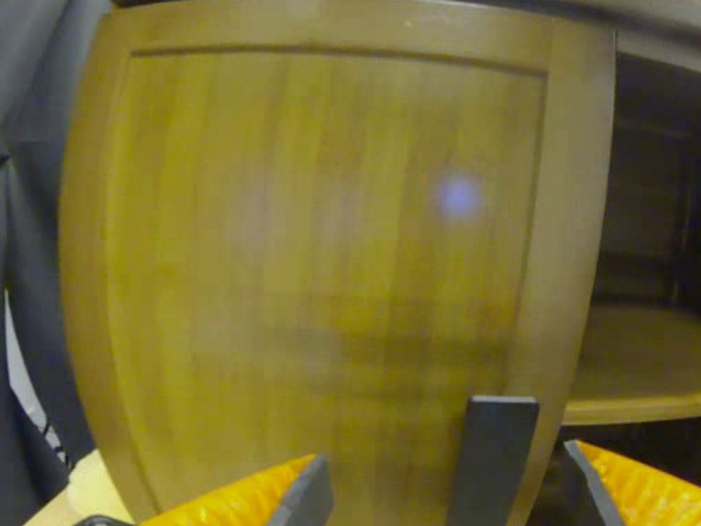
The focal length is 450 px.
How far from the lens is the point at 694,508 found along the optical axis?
0.239 ft

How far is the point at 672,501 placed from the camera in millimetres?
80

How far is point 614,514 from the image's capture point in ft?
0.278

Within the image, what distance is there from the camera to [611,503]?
91 mm

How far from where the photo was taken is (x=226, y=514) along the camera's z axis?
0.345 ft
